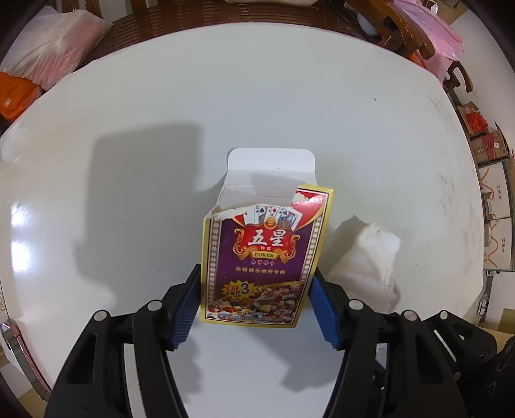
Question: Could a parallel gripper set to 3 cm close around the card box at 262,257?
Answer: No.

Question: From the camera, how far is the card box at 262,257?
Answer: 9.2 cm.

